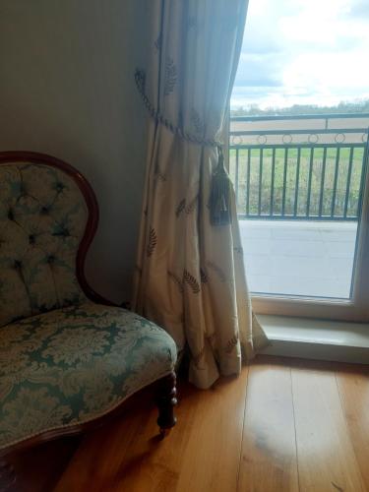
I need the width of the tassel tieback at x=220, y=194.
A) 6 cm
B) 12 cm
A) 6 cm

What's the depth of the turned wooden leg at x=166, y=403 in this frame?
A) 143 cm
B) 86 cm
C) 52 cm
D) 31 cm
A) 143 cm

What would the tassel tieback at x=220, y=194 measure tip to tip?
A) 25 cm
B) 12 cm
A) 25 cm

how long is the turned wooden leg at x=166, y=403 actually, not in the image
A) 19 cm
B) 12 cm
A) 19 cm

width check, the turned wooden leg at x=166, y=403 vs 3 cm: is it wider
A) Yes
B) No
A) Yes

